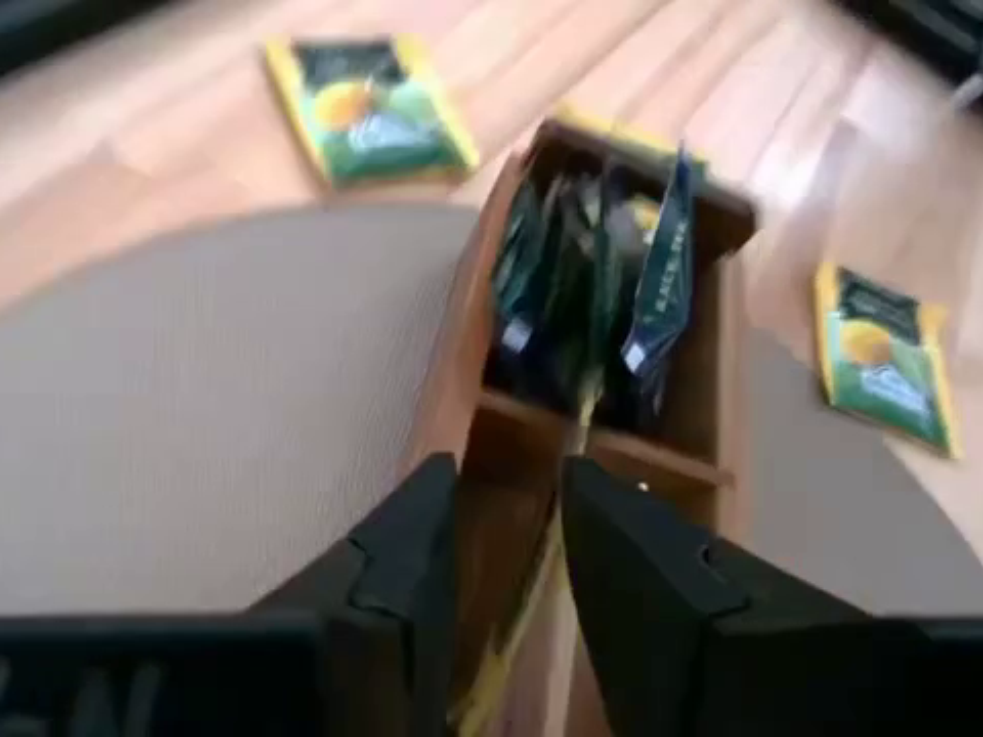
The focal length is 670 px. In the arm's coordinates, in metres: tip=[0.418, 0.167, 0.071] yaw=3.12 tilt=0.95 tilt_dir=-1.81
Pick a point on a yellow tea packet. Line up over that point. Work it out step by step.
Yellow tea packet: pixel (877, 326)
Spot straight below the gripper: (406, 602)
Offset right in the image ≈ 0.197 m
Offset up in the image ≈ 0.125 m
Image right, in the arm's axes = (cos(yaw), sin(yaw)) = (cos(3.12), sin(3.12)) = (-1.000, 0.022)
Image up, in the arm's axes = (-sin(yaw), cos(yaw)) = (-0.022, -1.000)
Move = offset right * image right + offset up * image up = 0.197 * (-1.000, 0.022) + 0.125 * (-0.022, -1.000) = (-0.200, -0.121) m
New position = tip + move = (0.418, 0.167) + (-0.200, -0.121) = (0.218, 0.046) m
Length of the move = sqrt((-0.200)^2 + (-0.121)^2) = 0.234 m
Already lined up (within 0.02 m)? 0.234 >= 0.02, so no
